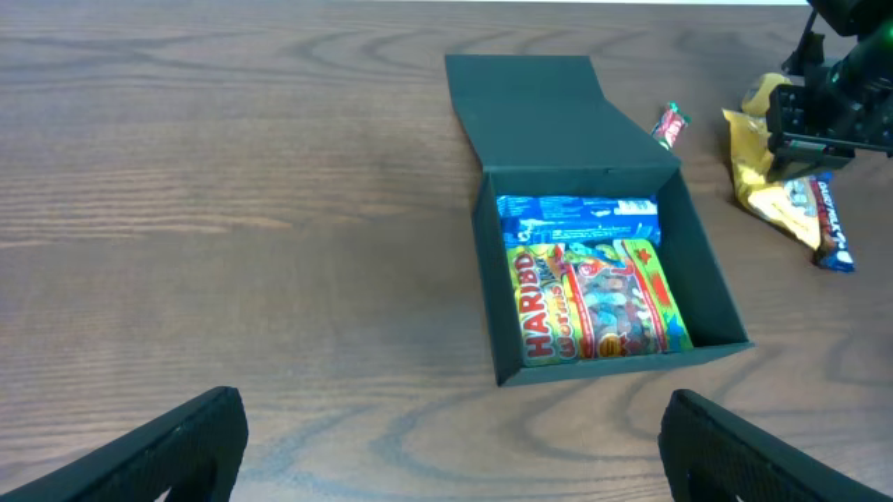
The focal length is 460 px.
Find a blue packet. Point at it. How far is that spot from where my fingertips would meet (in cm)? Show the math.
Where the fingertips would meet: at (445, 412), depth ≈ 9.5 cm
Blue packet: at (544, 221), depth ≈ 45.0 cm
Forward = object depth − fingertip depth = 45.0 − 9.5 = 35.5 cm
Right of the fingertips ≈ 9.5 cm
Down from the fingertips ≈ -6.4 cm
Distance = √(forward² + right² + down²) = √(35.5² + 9.5² + (-6.4)²) = 37.3 cm
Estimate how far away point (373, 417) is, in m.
0.380
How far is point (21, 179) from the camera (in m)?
0.441
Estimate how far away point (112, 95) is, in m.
0.497
